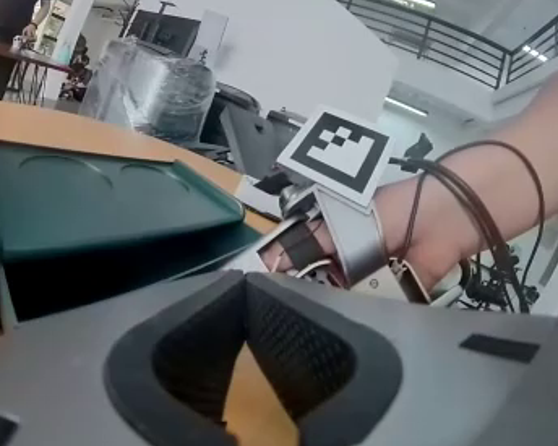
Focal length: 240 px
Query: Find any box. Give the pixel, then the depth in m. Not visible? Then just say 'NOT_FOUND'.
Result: (91, 205), 0.17 m
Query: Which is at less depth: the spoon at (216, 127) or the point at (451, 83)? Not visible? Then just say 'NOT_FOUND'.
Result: NOT_FOUND
